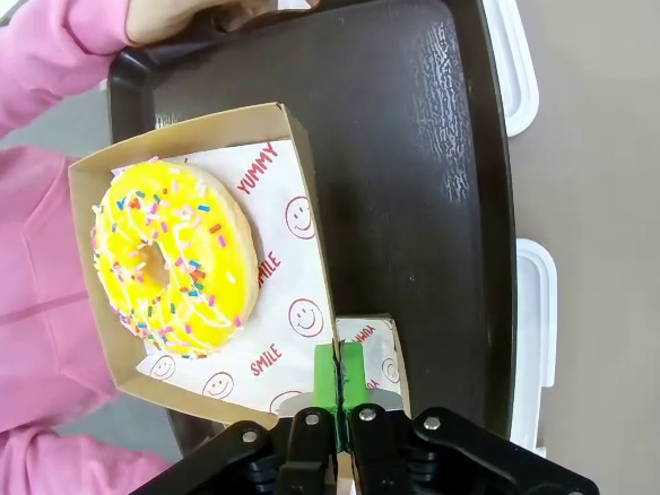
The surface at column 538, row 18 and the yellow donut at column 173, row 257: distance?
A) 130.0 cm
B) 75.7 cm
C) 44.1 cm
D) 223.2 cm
C) 44.1 cm

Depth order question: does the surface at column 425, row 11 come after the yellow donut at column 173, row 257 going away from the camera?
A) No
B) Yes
B) Yes

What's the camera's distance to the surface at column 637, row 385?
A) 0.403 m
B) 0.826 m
A) 0.403 m

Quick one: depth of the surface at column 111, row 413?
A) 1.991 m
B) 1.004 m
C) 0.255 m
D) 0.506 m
A) 1.991 m

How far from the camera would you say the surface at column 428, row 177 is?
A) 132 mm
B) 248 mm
B) 248 mm

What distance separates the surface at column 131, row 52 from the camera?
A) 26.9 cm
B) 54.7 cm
A) 26.9 cm

